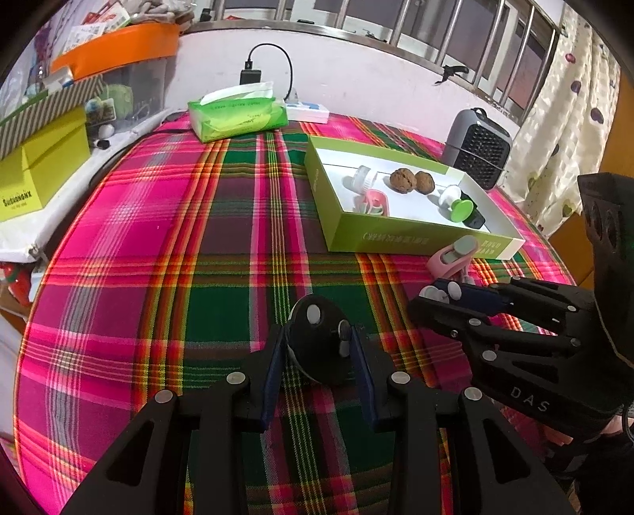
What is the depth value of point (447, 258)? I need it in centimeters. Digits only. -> 17.3
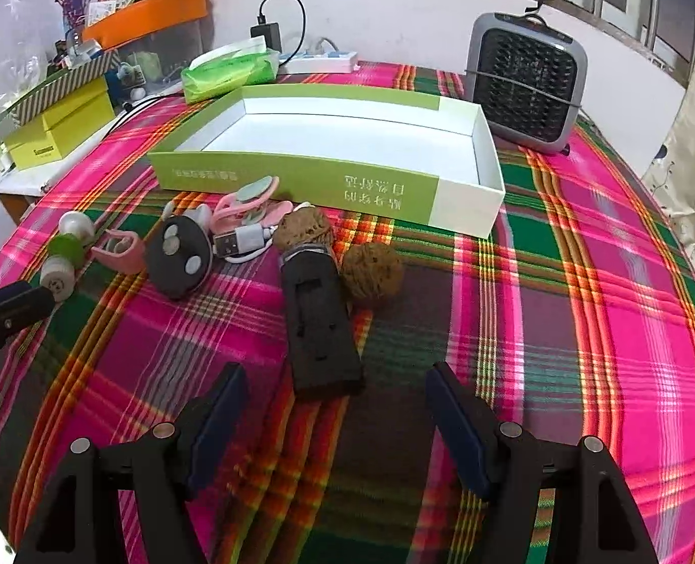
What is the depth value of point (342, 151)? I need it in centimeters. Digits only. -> 23.1
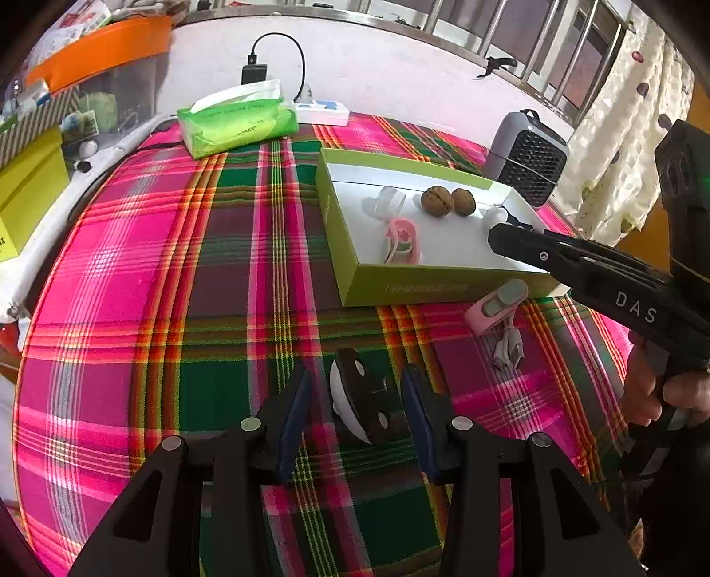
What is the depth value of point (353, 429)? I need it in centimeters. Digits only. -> 9.8
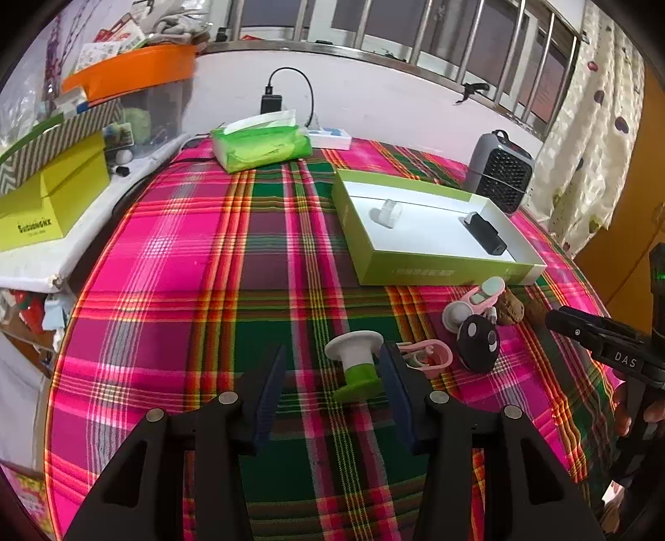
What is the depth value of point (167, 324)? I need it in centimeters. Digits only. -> 14.6
